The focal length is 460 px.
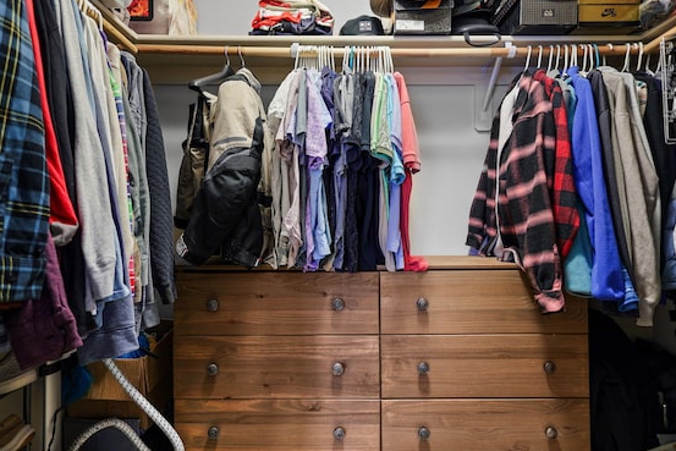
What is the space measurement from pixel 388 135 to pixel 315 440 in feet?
3.39

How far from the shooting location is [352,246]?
1514 mm

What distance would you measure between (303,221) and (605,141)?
0.96m

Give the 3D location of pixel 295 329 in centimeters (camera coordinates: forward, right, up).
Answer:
(153, -14, -35)

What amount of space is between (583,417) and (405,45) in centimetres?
143

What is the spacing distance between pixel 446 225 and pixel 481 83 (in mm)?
628

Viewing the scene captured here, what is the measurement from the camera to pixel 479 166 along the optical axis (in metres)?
1.99

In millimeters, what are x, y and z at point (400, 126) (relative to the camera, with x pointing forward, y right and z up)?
(1476, 202, 321)

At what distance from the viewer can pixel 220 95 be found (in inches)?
58.3

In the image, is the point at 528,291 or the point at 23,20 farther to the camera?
the point at 528,291

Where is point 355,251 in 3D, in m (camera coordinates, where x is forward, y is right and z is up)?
(1.52, 0.06, -0.09)

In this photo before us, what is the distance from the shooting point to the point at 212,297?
154cm

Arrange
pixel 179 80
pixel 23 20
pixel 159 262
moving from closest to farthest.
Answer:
pixel 23 20
pixel 159 262
pixel 179 80

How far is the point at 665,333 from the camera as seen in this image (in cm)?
181

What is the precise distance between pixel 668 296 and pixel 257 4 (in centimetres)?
193

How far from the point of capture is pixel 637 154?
4.50 feet

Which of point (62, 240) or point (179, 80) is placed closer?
point (62, 240)

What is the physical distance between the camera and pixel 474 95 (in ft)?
6.46

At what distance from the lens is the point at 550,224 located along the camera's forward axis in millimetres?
1356

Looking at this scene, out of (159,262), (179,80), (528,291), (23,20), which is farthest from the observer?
(179,80)

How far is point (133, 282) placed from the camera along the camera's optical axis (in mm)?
1121

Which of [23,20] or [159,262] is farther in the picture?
[159,262]

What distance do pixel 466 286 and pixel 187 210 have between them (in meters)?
0.99
